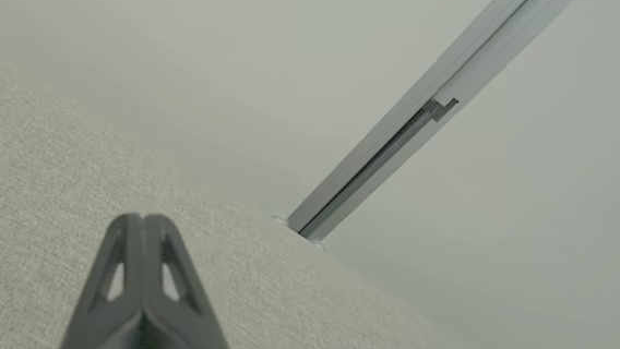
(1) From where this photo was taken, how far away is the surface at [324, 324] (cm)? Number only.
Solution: 37.1
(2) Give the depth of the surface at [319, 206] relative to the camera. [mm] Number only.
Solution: 813
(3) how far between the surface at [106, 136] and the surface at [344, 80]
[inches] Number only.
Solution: 15.7
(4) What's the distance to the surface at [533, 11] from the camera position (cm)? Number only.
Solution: 71.3
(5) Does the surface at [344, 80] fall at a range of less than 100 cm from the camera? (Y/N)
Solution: Y
